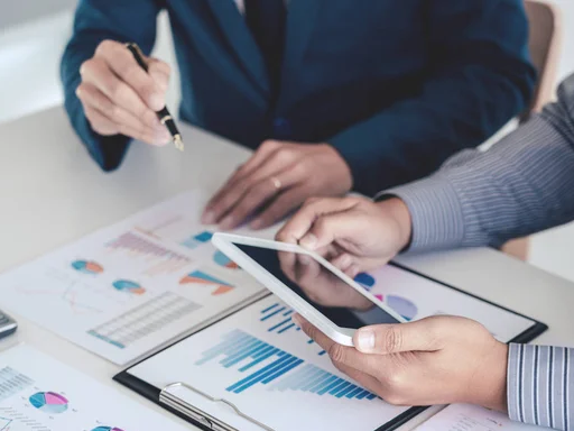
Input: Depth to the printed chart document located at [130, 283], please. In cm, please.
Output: about 126.1 cm
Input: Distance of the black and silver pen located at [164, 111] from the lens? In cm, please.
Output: about 132.7 cm
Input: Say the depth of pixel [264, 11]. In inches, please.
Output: about 65.2 in
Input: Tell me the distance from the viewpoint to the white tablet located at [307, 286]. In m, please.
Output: about 1.142 m
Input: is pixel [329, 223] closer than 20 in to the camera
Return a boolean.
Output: false
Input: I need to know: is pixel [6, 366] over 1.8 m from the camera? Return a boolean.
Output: false
